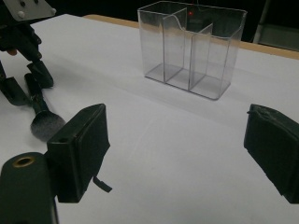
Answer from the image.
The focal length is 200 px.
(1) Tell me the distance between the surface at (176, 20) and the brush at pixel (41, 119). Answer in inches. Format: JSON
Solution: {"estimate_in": 7.5}
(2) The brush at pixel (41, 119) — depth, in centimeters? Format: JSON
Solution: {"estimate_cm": 22.9}
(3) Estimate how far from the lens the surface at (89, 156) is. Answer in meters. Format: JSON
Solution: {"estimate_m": 0.077}
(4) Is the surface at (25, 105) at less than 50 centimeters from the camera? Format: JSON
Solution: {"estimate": true}
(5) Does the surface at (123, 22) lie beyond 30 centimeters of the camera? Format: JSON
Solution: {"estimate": true}
